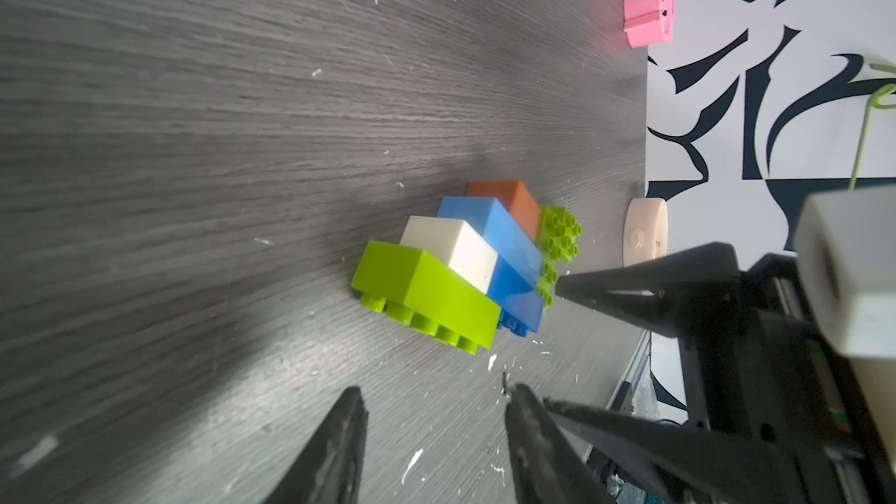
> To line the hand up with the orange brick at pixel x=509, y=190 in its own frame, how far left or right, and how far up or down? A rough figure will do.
Right: 38 mm, up: 26 mm.
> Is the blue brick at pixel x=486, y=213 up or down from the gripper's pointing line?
Up.
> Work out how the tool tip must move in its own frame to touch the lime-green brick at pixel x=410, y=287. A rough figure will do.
Left: 7 mm, up: 22 mm, forward: 23 mm.
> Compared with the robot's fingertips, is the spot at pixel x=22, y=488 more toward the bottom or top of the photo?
Bottom.
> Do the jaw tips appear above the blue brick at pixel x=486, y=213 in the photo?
No.
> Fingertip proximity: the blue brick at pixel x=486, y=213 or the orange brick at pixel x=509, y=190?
The blue brick.
